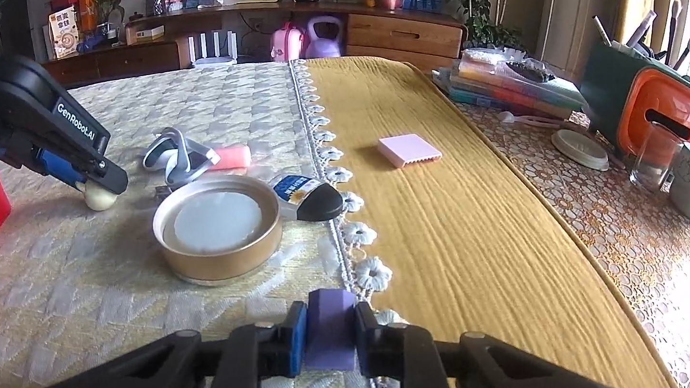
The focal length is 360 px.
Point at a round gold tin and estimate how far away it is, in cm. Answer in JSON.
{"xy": [217, 228], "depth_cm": 19.2}
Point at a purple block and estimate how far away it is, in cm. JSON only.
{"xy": [330, 331], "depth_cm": 12.3}
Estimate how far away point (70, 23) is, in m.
1.511
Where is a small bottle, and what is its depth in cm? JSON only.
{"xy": [308, 195], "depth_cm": 22.7}
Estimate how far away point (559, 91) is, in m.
0.387
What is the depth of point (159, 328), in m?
0.161
